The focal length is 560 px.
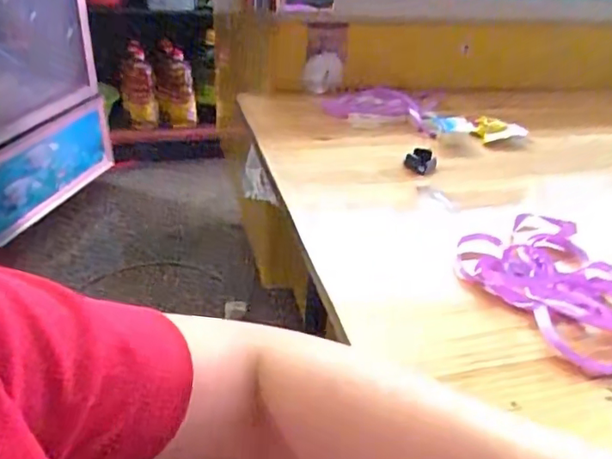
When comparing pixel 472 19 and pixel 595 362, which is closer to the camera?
pixel 595 362

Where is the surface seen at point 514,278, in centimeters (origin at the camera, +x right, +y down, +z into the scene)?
(17.7, 4.2, 47.1)

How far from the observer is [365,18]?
83.5 centimetres

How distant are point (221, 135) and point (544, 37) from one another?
1.418m

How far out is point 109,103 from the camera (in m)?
2.598

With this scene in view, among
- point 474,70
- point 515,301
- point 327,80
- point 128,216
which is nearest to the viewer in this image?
point 515,301

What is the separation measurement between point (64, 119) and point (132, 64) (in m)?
0.675

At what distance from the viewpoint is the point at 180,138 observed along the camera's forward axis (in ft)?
7.181

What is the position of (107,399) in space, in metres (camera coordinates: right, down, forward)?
(-0.087, 0.074, 0.249)

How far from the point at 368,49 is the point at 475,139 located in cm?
29.1

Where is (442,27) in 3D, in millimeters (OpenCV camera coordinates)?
(231, -343, 942)

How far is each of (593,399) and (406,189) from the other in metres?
0.330

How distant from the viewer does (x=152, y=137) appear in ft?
7.237

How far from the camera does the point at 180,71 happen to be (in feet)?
7.426

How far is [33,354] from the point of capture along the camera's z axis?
22.7 cm

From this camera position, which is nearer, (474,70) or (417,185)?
(417,185)

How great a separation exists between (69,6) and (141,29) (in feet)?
1.609

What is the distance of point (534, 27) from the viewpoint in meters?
1.004

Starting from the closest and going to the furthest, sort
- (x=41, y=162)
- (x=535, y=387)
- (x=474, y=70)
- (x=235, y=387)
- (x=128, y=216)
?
(x=235, y=387) → (x=535, y=387) → (x=474, y=70) → (x=41, y=162) → (x=128, y=216)

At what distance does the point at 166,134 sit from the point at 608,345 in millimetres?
1962

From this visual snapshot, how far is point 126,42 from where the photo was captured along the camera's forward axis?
7.876 feet

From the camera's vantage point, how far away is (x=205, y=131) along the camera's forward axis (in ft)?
7.312
